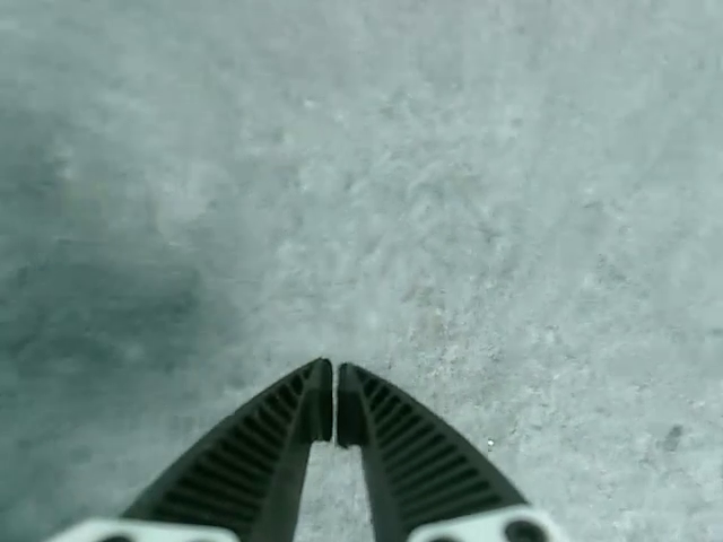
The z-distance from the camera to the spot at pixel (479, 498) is 8 centimeters.
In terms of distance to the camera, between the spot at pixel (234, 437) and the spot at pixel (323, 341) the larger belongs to the spot at pixel (323, 341).
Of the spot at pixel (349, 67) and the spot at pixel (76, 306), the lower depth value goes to the spot at pixel (76, 306).
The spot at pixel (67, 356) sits 18 centimeters from the camera.
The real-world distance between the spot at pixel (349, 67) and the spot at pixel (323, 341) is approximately 12 centimeters.
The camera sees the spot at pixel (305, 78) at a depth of 22 centimeters.
